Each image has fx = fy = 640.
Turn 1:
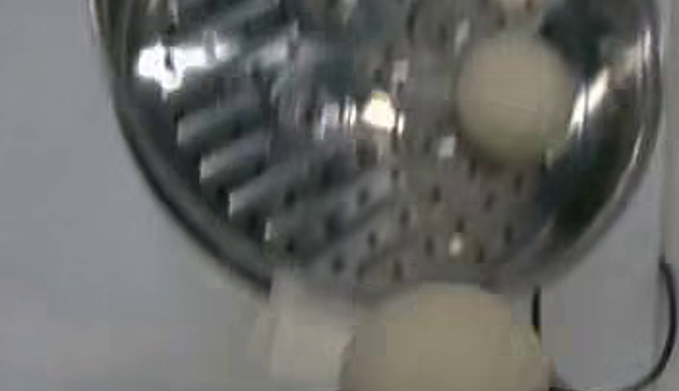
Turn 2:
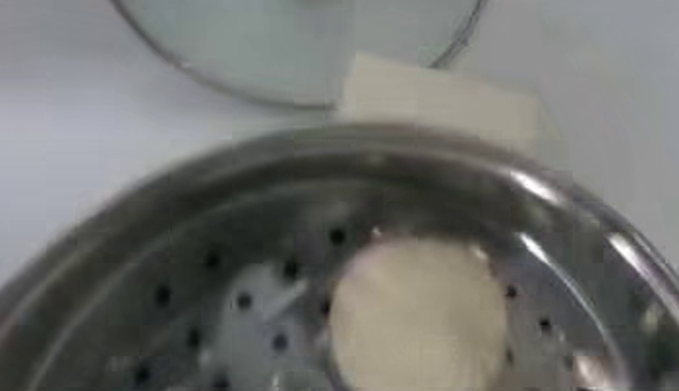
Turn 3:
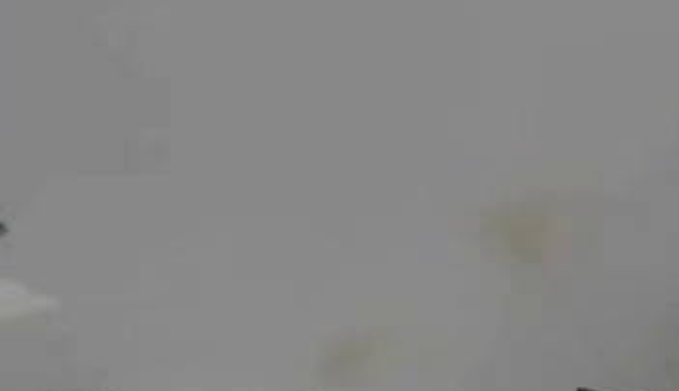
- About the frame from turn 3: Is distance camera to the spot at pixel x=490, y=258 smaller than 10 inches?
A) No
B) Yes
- A)
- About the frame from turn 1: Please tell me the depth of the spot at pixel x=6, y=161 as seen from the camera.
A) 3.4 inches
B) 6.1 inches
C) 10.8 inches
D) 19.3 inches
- D)
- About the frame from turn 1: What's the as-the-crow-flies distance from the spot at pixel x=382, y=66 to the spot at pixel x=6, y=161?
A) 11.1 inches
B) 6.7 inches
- A)
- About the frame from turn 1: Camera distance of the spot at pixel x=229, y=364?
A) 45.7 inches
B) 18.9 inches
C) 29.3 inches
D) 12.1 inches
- B)
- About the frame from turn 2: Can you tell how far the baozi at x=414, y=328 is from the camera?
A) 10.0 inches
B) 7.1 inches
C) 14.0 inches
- A)
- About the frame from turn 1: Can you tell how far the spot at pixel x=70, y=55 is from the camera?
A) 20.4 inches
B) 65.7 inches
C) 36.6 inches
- A)
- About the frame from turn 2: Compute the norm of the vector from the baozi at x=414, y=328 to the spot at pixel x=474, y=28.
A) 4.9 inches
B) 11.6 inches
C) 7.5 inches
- B)
